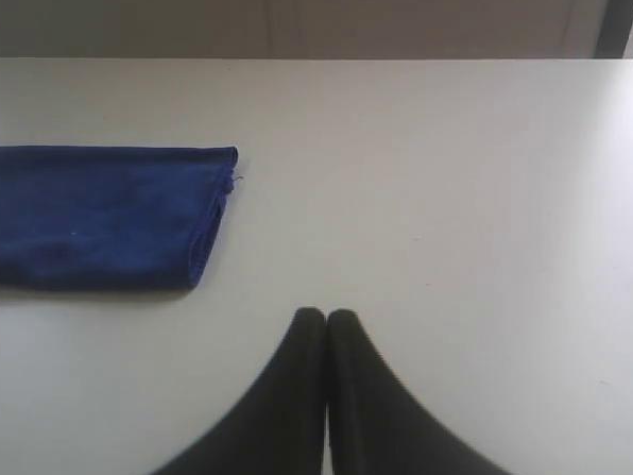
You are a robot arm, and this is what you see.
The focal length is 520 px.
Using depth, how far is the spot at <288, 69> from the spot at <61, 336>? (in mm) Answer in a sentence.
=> The estimated distance from the spot at <61, 336> to the spot at <288, 69> is 444 millimetres.
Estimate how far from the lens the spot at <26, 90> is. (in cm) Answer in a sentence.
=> In this image, the depth of the spot at <26, 90> is roughly 64.1 centimetres.
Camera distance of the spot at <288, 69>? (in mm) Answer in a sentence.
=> Looking through the camera, the spot at <288, 69> is about 657 millimetres away.
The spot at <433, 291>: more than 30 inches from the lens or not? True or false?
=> False
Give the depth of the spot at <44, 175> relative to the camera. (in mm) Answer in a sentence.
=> From the lens, the spot at <44, 175> is about 459 millimetres away.
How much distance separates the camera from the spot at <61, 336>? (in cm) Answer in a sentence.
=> Seen from the camera, the spot at <61, 336> lies at a depth of 32.9 centimetres.
